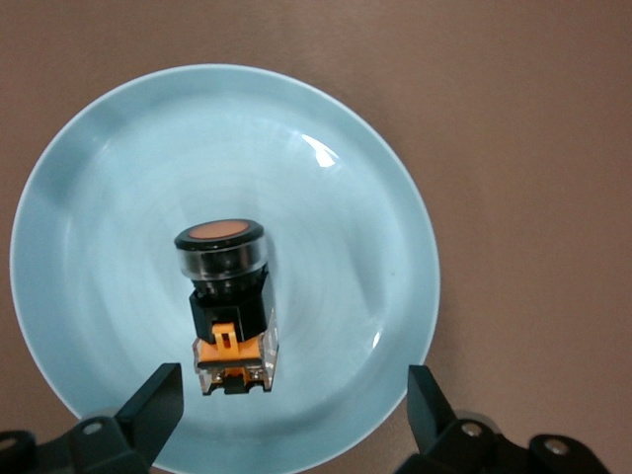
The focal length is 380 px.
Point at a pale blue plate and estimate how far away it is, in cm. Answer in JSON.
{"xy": [118, 197], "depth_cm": 17.4}
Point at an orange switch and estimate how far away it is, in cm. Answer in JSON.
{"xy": [224, 295], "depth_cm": 14.7}
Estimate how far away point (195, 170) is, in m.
0.172
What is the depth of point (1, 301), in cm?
18.7
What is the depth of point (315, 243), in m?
0.176
